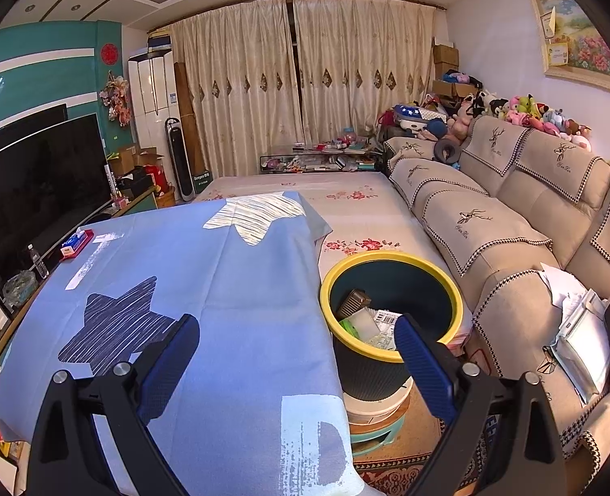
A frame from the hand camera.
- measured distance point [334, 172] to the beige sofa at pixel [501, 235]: 1.83 meters.
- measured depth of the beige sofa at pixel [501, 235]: 0.81 meters.
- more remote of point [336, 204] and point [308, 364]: Point [336, 204].
